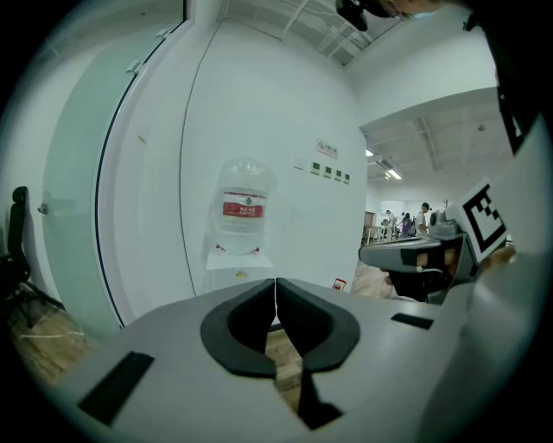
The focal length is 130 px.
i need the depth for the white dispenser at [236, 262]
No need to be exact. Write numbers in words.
five hundred forty-two millimetres
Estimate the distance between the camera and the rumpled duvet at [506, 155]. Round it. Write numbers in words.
can't see any rumpled duvet
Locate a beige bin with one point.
not in view
